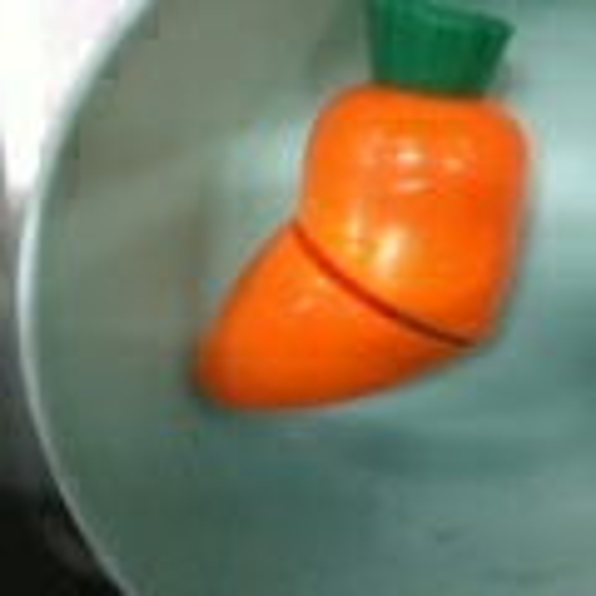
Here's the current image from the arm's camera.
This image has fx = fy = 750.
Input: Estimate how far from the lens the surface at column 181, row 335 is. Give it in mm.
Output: Looks like 136 mm.
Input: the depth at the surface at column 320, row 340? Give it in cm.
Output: The surface at column 320, row 340 sits about 11.8 cm away.
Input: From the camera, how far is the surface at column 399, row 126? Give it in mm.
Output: 107 mm from the camera.
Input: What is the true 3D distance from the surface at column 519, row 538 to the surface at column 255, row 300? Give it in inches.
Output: ~2.7 in
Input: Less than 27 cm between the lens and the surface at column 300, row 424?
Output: yes
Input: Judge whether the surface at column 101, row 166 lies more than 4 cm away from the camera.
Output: yes
